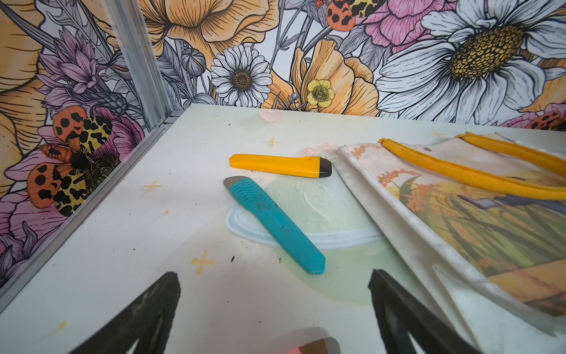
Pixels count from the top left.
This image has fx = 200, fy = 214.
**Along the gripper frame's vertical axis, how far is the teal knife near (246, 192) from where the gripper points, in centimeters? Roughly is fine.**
You'd move 4cm down.

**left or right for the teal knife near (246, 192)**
That's left.

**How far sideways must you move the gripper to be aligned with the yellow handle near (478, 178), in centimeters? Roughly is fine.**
Approximately 22cm right.

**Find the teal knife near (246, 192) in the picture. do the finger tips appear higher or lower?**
In the picture, the finger tips appear lower than the teal knife near (246, 192).

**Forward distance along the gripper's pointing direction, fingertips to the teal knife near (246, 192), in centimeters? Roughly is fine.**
Looks like 13cm.

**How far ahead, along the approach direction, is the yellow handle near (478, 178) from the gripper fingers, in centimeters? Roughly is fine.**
Roughly 13cm ahead of the tips.

